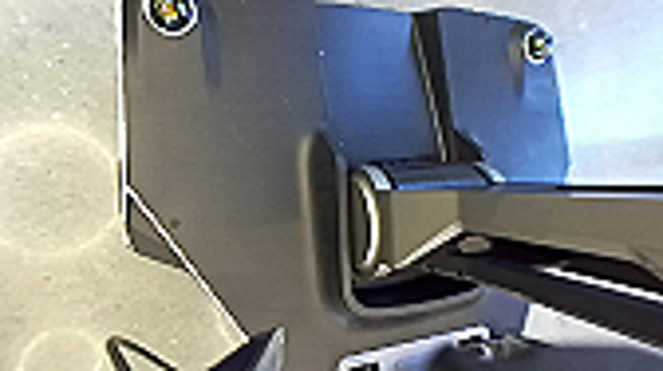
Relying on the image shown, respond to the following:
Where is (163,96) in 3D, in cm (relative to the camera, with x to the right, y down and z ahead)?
(-18.2, -9.7, 38.9)

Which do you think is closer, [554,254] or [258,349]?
[258,349]

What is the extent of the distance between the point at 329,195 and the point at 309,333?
157mm

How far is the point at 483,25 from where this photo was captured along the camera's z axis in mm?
556

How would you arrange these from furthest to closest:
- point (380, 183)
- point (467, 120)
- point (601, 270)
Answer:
point (467, 120) > point (380, 183) > point (601, 270)

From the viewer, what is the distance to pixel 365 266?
378mm

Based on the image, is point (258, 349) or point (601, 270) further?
point (601, 270)

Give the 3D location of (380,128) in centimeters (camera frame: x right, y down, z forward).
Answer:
(7.0, -8.1, 50.7)

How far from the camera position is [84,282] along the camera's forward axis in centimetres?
64.8

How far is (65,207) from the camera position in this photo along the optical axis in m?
0.630

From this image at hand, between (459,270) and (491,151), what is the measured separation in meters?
0.296

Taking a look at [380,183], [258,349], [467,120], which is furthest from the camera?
[467,120]

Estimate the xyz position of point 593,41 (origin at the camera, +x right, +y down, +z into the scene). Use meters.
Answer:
(0.775, -0.426, 1.056)

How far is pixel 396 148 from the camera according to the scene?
0.511 metres

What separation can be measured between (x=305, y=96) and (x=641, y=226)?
344mm

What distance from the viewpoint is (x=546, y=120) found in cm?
58.1

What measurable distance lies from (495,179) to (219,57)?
349 mm

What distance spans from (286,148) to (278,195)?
2.25 inches

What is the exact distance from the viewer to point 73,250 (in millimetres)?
632

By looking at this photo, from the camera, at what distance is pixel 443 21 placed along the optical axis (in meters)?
0.535

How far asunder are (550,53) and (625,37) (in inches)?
31.25

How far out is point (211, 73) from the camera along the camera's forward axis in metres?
0.407
